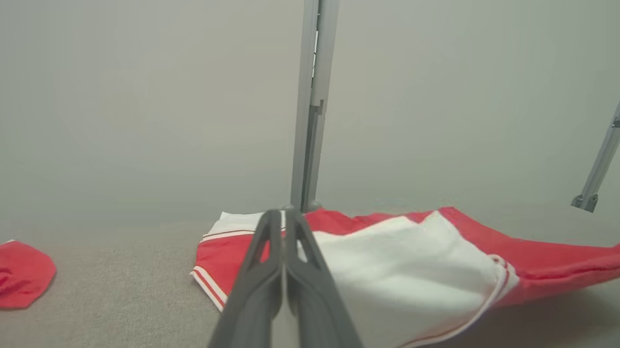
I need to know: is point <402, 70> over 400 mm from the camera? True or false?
True
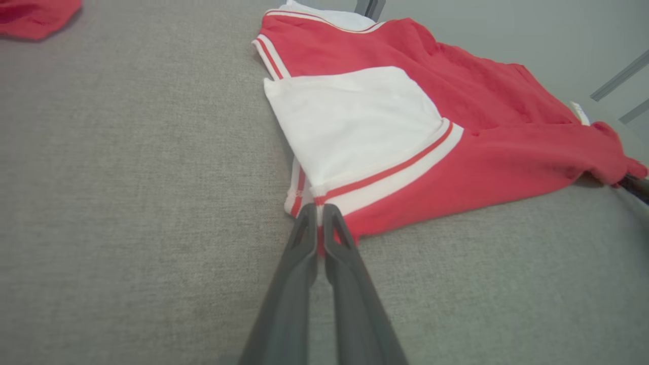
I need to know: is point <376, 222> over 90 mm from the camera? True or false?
True
